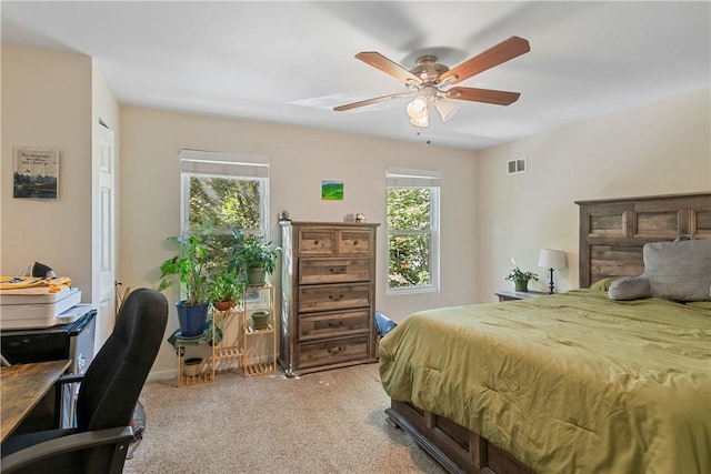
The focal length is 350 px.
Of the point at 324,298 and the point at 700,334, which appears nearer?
the point at 700,334

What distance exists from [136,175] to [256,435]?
241 cm

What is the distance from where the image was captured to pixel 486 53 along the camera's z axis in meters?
1.62

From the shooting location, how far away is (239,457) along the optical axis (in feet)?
6.70

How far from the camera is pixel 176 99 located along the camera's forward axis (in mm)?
2910

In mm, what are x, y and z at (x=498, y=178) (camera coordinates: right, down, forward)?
(1813, -748, 4430)

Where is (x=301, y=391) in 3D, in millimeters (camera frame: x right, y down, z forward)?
(-451, 1294, 2922)

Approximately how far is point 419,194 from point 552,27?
267cm

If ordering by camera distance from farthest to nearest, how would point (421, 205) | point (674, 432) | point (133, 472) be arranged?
point (421, 205)
point (133, 472)
point (674, 432)

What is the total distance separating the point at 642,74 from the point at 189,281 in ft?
12.7

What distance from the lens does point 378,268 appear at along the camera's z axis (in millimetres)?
4164

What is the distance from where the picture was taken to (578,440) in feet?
4.11

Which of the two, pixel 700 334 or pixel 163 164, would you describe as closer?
pixel 700 334

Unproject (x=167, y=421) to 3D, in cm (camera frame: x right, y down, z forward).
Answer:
(-132, 129, 244)

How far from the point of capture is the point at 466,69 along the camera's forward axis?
182 centimetres

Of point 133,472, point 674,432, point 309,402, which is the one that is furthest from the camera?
point 309,402

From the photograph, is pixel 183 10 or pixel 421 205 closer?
pixel 183 10

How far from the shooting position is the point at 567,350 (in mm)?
1489

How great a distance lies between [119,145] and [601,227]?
14.3 feet

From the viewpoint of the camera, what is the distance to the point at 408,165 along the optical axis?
4305mm

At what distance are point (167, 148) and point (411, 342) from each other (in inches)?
108

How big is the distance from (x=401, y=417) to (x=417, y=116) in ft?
6.38

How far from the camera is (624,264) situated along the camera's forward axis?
3004 mm
